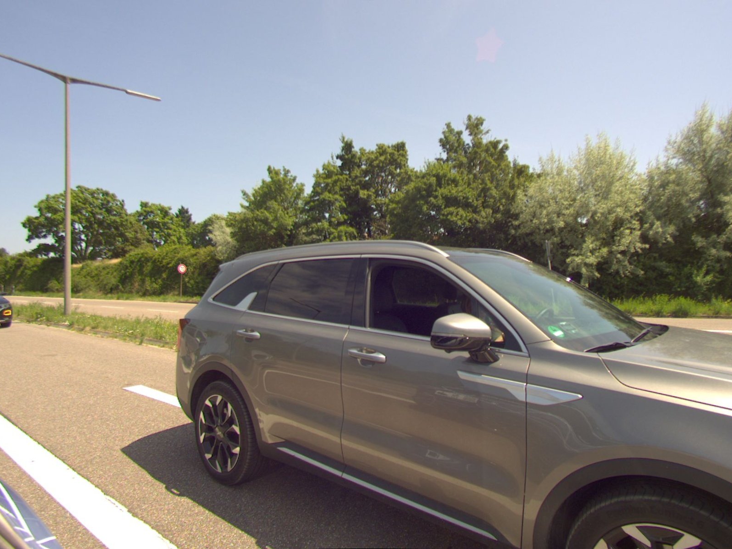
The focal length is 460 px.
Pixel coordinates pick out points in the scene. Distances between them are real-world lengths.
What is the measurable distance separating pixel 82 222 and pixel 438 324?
205 feet

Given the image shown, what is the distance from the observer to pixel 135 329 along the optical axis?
39.2 feet

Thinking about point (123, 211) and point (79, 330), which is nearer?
point (79, 330)

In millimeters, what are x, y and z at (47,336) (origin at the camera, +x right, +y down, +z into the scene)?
(-8980, 1712, 12999)

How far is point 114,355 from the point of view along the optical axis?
947 cm

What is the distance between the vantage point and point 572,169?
2056 cm

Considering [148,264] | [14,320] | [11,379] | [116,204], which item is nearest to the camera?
[11,379]

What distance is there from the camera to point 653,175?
842 inches

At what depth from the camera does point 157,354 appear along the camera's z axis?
30.7 ft

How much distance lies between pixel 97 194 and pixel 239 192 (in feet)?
134

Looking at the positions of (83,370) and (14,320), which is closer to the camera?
(83,370)

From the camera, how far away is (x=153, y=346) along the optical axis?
10530 millimetres

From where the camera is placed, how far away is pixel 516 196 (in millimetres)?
22490

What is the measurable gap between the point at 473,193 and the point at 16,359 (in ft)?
65.0

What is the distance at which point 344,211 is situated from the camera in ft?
99.8

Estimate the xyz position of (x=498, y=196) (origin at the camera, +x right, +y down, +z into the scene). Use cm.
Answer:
(685, -388, 2346)

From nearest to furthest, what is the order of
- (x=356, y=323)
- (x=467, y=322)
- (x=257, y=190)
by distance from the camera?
(x=467, y=322) < (x=356, y=323) < (x=257, y=190)

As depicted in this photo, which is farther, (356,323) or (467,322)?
(356,323)

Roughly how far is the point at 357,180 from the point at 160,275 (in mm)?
21417

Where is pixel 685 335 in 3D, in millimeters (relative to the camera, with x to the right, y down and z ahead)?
(1711, 317, 2426)

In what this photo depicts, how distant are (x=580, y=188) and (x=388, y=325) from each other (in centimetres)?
2087

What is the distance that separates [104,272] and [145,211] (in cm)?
3452

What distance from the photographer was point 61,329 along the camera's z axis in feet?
49.0
